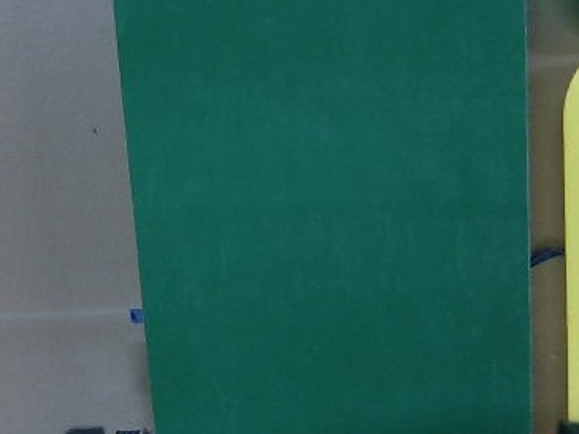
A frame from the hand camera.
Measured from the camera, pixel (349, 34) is 26.3 cm away.
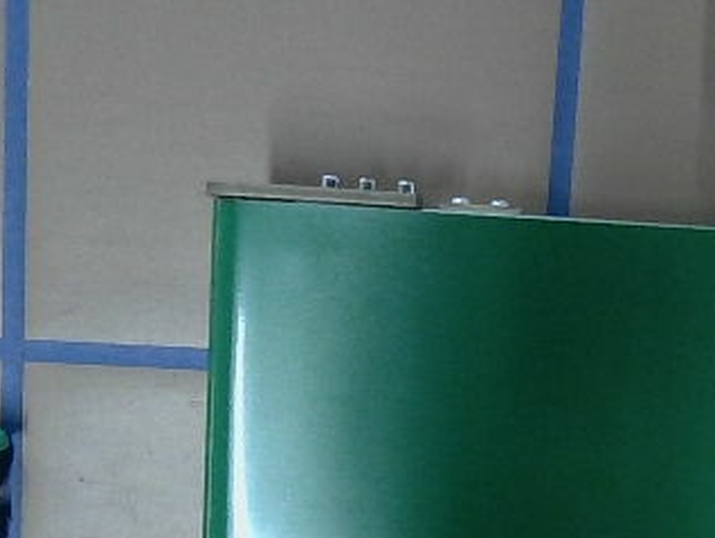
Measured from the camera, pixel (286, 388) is 40.2 cm away.
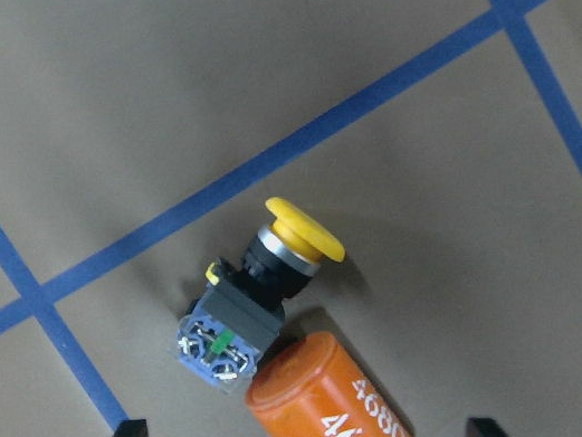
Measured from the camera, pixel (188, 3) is 20.6 cm away.
